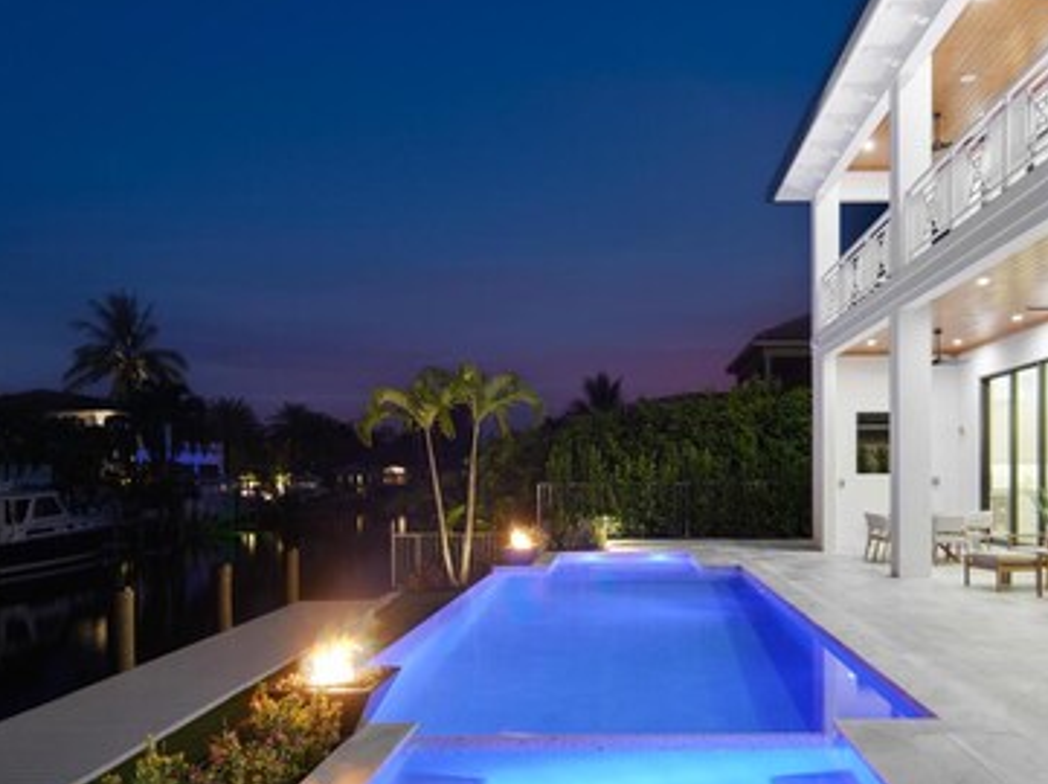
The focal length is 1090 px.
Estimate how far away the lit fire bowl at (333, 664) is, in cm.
614.8
